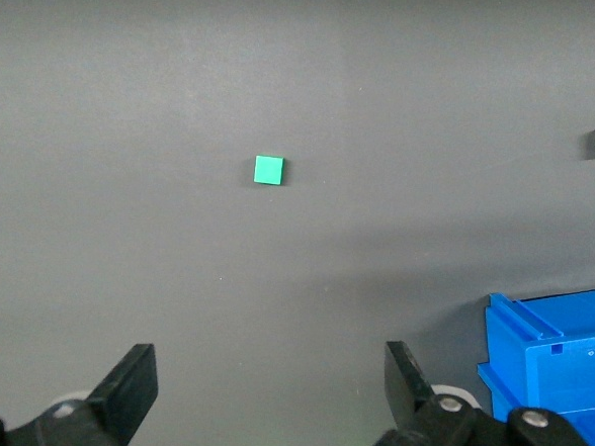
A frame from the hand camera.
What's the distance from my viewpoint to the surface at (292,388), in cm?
62.6

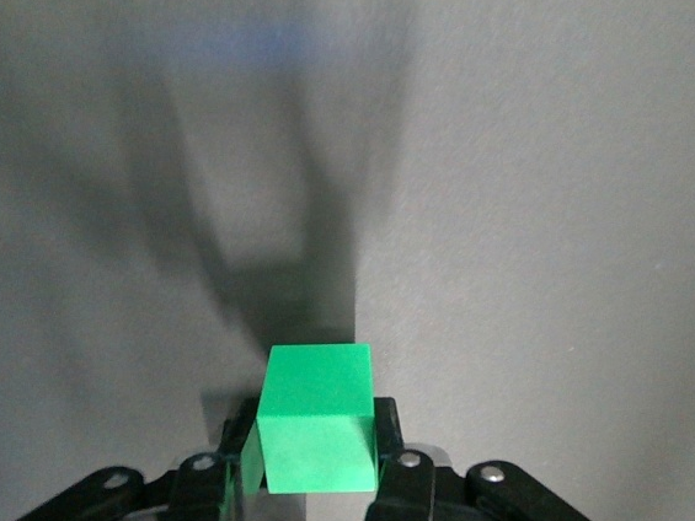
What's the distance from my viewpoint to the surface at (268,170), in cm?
15.1

